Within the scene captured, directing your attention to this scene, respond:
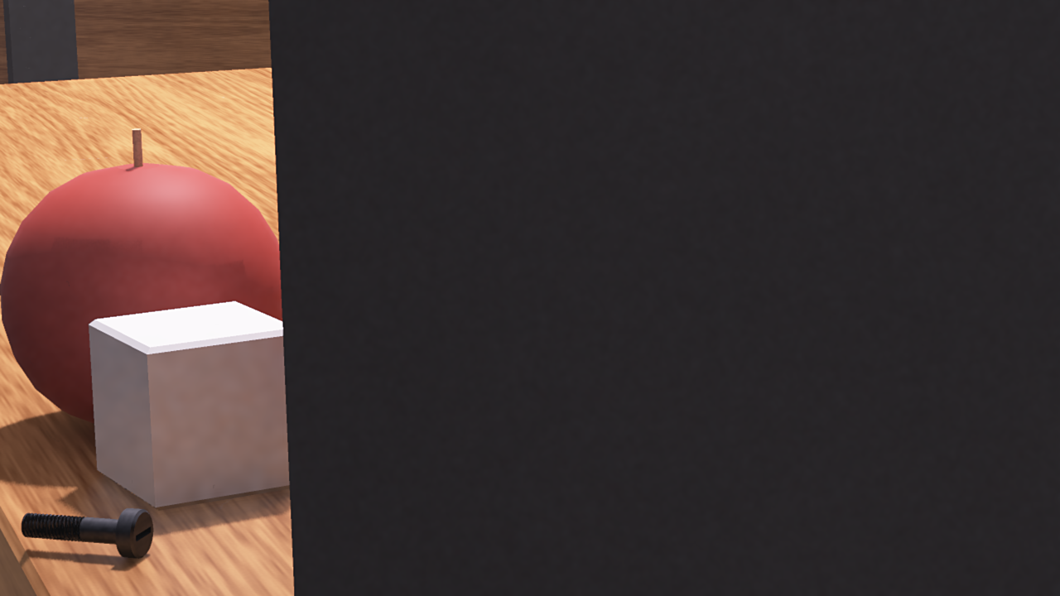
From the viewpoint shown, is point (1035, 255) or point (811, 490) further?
point (811, 490)

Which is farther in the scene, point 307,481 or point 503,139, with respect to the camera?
point 307,481

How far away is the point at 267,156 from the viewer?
1214 millimetres

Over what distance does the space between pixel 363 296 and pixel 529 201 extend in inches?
1.20

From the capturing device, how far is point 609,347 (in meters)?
0.329

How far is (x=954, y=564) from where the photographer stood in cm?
30.8

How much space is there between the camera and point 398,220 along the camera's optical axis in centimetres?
34.3

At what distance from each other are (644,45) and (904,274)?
0.043m

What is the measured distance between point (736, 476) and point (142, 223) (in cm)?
38.6

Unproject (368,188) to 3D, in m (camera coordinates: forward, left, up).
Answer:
(0.345, 0.021, 0.015)

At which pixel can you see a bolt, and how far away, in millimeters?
(116, 532), 597 millimeters

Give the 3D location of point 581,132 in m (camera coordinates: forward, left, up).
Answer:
(0.325, -0.006, 0.021)

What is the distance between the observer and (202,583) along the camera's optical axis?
22.91 inches

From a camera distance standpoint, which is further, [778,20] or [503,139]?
[503,139]

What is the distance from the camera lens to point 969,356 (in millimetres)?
302

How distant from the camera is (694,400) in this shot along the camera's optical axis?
1.060ft

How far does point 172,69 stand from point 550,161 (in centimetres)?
322.3

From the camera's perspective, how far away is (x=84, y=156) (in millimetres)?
1225
